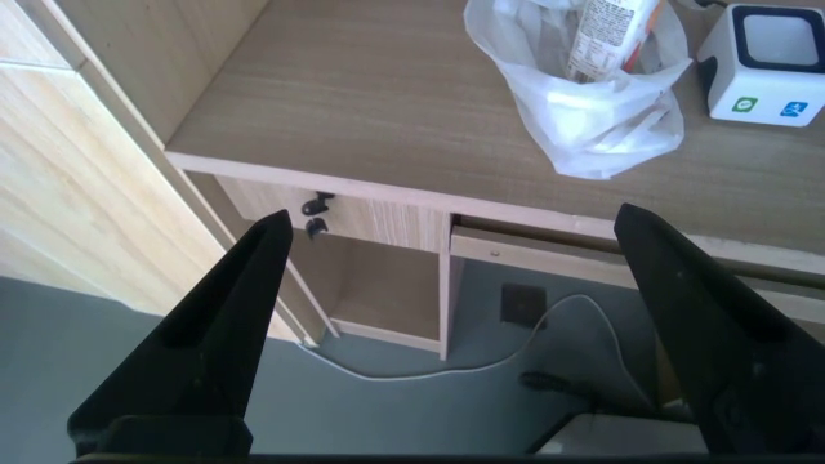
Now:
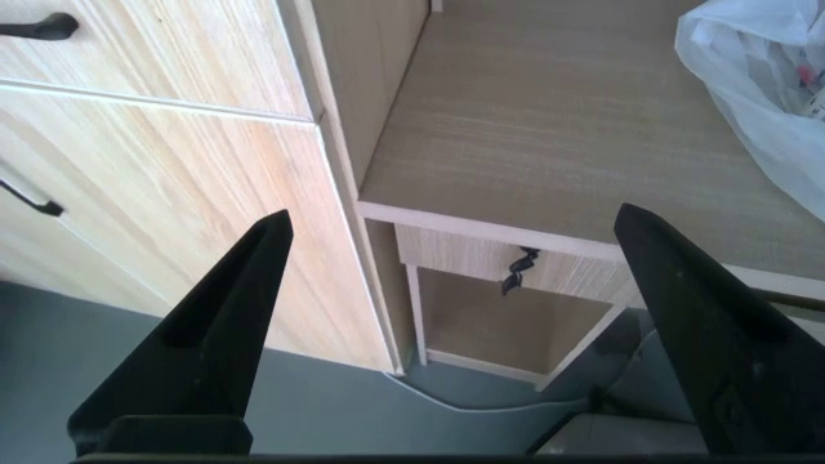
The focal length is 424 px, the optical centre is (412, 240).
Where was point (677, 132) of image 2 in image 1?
[464, 89]
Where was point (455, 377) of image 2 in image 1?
[367, 347]
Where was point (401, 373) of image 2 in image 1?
[312, 343]
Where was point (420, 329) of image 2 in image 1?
[311, 296]
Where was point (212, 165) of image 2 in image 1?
[23, 117]
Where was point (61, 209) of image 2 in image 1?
out of view
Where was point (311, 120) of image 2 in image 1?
[69, 67]
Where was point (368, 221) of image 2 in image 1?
[188, 172]
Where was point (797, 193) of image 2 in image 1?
[537, 136]
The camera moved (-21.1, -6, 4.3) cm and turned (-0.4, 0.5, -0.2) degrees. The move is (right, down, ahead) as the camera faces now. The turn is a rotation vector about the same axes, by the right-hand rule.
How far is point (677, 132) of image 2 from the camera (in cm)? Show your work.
Same point in image 1: (464, 89)
Lens distortion: small
Without the rotation = (464, 89) rotated by (0.4, -0.5, 0.2) degrees = (461, 86)
Shift in x = 461 − 677 = -216 px
Pixels from centre = 461 − 412 = 49 px
Depth = (focal length × move right − pixels from centre × move ahead) / shift = (424 × (-21.1) − 49 × 4.3) / (-216) = (-8946.4 − 210.7) / (-216) = -9157.1 / (-216) = 42.4 cm
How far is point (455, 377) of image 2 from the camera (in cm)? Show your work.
Same point in image 1: (367, 347)
Lens distortion: small
Without the rotation = (367, 347) rotated by (0.4, -0.5, 0.2) degrees = (363, 344)
Shift in x = 363 − 455 = -92 px
Pixels from centre = 363 − 412 = -49 px
Depth = (focal length × move right − pixels from centre × move ahead) / shift = (424 × (-21.1) − (-49) × 4.3) / (-92) = (-8946.4 − (-210.7)) / (-92) = -8735.7 / (-92) = 95.0 cm
